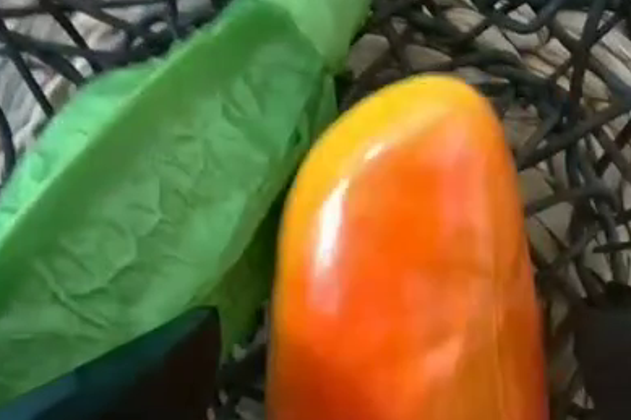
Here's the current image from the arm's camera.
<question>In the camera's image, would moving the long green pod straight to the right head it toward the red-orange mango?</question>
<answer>Yes</answer>
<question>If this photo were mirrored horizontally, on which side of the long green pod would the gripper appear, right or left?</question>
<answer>Left</answer>
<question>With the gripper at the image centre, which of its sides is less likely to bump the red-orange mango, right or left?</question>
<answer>Left</answer>
